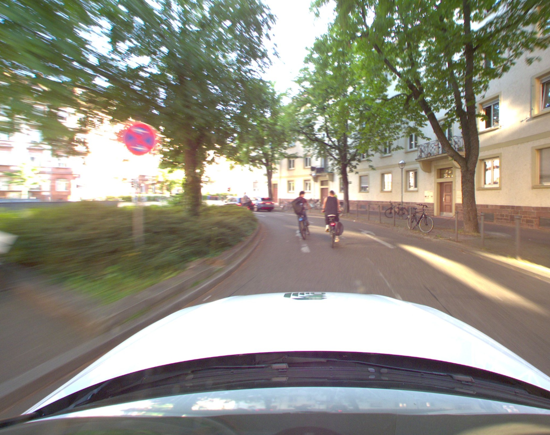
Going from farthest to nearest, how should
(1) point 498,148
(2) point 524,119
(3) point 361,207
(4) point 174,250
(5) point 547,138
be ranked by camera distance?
(3) point 361,207
(1) point 498,148
(2) point 524,119
(5) point 547,138
(4) point 174,250

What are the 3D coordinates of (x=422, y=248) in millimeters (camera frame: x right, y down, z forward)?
(4373, 903, 7228)

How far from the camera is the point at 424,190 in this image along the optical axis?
1703 cm

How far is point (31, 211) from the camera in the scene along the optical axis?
7271 mm

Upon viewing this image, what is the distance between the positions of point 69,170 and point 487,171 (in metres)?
54.4

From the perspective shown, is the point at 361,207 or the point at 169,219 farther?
the point at 361,207

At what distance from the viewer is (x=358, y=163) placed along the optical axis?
962 inches

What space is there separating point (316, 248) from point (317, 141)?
14.2m

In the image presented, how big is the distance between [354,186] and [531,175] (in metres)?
15.7

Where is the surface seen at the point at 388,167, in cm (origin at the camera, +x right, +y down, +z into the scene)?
(977, -422, 2080)

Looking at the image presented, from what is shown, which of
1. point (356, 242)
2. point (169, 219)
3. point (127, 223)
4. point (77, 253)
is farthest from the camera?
point (356, 242)

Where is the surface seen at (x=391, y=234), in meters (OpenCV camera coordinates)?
(4.73, 0.69, 9.99)

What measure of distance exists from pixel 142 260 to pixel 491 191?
15.3 metres

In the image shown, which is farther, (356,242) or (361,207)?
(361,207)

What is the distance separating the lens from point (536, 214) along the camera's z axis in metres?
9.72

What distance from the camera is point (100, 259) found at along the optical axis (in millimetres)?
4683

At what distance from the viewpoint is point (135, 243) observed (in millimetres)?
4785

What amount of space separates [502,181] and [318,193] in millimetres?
19942

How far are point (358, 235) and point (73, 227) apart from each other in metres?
8.34

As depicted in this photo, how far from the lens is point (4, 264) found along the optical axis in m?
4.27

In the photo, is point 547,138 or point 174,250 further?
point 547,138

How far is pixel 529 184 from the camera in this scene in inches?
393

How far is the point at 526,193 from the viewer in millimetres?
10142
